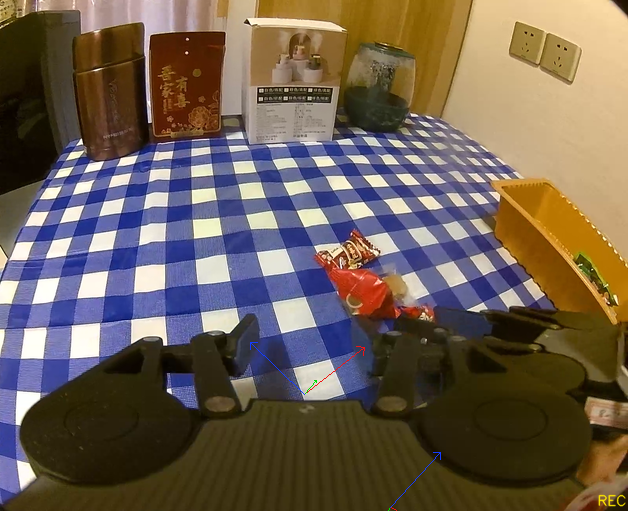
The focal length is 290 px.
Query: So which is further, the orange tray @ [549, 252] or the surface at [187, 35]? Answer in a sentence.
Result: The surface at [187, 35] is the farther one.
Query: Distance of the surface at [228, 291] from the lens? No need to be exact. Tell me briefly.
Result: Approximately 22 centimeters.
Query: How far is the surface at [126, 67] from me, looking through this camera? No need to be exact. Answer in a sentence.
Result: That's 28 centimeters.
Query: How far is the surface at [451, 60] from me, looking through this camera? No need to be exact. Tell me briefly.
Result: Estimated at 55 centimeters.
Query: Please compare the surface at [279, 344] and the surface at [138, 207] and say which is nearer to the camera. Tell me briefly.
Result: The surface at [279, 344], by the look of it.
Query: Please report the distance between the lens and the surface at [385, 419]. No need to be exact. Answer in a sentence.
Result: It's about 6 centimeters away.
